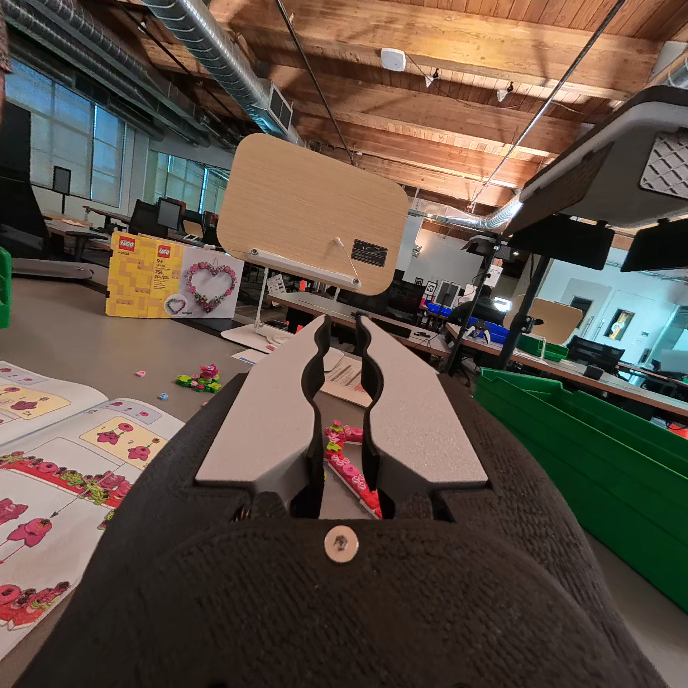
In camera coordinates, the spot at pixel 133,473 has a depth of 21.2 cm.
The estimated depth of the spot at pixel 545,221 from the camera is 53.5 cm.
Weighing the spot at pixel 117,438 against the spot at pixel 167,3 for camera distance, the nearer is the spot at pixel 117,438.
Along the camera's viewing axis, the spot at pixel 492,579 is 4.6 cm out.
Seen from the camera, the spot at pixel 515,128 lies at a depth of 371.0 cm.
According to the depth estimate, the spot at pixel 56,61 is 493.3 cm from the camera.
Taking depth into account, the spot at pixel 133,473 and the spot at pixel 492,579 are 25.1 cm apart.
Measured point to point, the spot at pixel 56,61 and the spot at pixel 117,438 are 827.6 cm apart.
